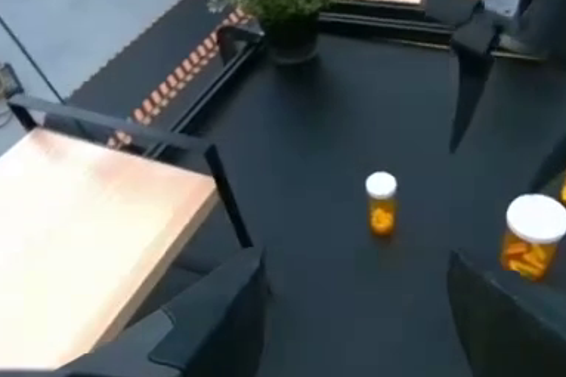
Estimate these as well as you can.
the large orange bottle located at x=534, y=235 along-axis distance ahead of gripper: 9.2 inches
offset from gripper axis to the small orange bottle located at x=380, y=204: right 2.0 inches, then down 4.3 inches
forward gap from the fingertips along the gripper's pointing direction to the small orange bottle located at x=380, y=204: 12.1 inches
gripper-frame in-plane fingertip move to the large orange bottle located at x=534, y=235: right 6.3 inches, then down 4.1 inches
